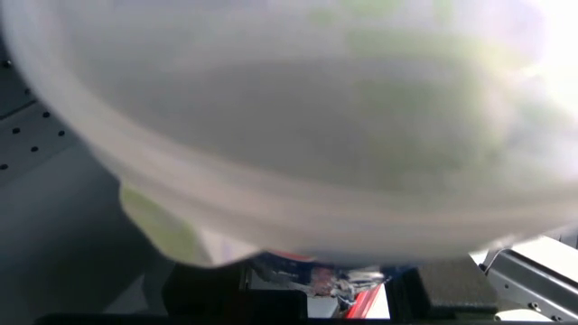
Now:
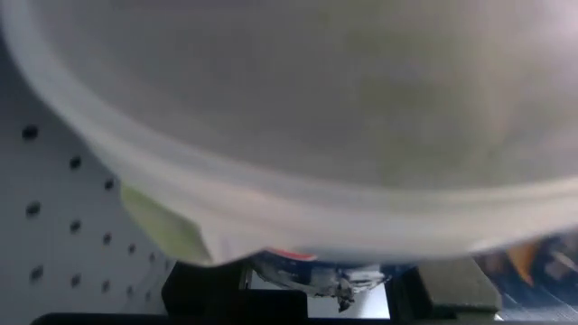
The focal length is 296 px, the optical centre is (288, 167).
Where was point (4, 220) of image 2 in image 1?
out of view
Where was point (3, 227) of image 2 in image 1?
out of view
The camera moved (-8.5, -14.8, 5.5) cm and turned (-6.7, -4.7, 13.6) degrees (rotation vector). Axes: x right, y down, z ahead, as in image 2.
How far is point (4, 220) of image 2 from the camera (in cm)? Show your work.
Same point in image 1: out of view, so can't triangulate
Depth by eye ≈ 10.5 cm
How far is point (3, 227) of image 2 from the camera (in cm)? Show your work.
Same point in image 1: out of view, so can't triangulate
Depth by eye ≈ 10.6 cm
